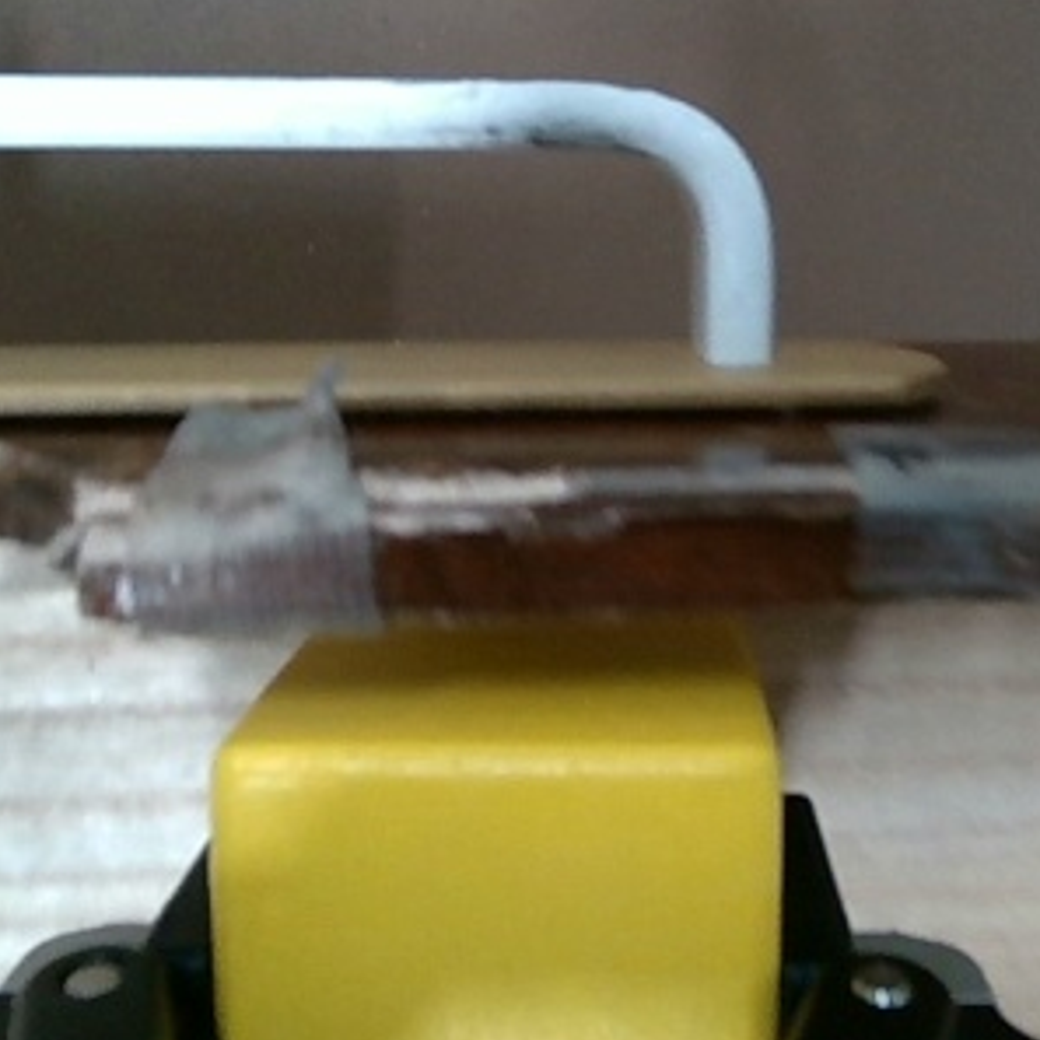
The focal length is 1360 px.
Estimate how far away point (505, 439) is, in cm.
12.7
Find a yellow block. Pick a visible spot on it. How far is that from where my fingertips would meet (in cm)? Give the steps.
Where the fingertips would meet: at (532, 866), depth ≈ 16.4 cm
Yellow block: at (491, 866), depth ≈ 12.4 cm
Ahead = object depth - fingertip depth = 12.4 - 16.4 = -4.0 cm
Right of the fingertips ≈ -0.1 cm
Down from the fingertips ≈ -1.4 cm
Total distance = √(ahead² + right² + down²) = √((-4.0)² + (-0.1)² + (-1.4)²) = 4.2 cm
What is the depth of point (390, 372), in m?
0.14
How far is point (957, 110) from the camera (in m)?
0.30
